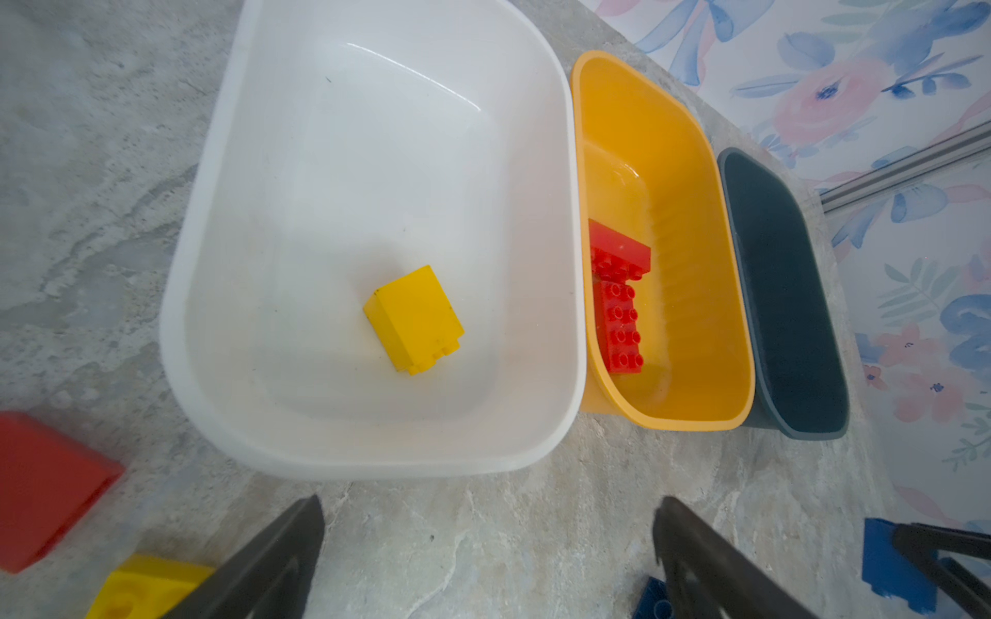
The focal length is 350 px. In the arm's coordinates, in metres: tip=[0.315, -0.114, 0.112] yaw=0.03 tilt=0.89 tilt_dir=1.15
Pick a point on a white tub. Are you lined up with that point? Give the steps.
White tub: pixel (242, 186)
Spot straight below the gripper: (391, 479)
Gap right in the image ≈ -0.078 m
Gap up in the image ≈ 0.108 m
Image right, in the arm's axes = (cos(yaw), sin(yaw)) = (cos(0.03), sin(0.03)) = (1.000, 0.030)
Image up, in the arm's axes = (-sin(yaw), cos(yaw)) = (-0.030, 1.000)
Move = gap right * image right + gap up * image up = -0.078 * (1.000, 0.030) + 0.108 * (-0.030, 1.000) = (-0.081, 0.106) m
Goal = tip + move = (0.315, -0.114) + (-0.081, 0.106) = (0.234, -0.008) m
Distance to move = sqrt((-0.081)^2 + 0.106^2) = 0.133 m
Lined up (within 0.02 m)? 0.133 >= 0.02, so no
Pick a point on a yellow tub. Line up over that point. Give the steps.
Yellow tub: pixel (696, 214)
Spot straight below the gripper: (391, 479)
Gap right in the image ≈ 0.236 m
Gap up in the image ≈ 0.188 m
Image right, in the arm's axes = (cos(yaw), sin(yaw)) = (cos(0.03), sin(0.03)) = (1.000, 0.030)
Image up, in the arm's axes = (-sin(yaw), cos(yaw)) = (-0.030, 1.000)
Move = gap right * image right + gap up * image up = 0.236 * (1.000, 0.030) + 0.188 * (-0.030, 1.000) = (0.230, 0.195) m
Goal = tip + move = (0.315, -0.114) + (0.230, 0.195) = (0.545, 0.081) m
Distance to move = sqrt(0.230^2 + 0.195^2) = 0.302 m
Lined up already (within 0.02 m)? 0.302 >= 0.02, so no
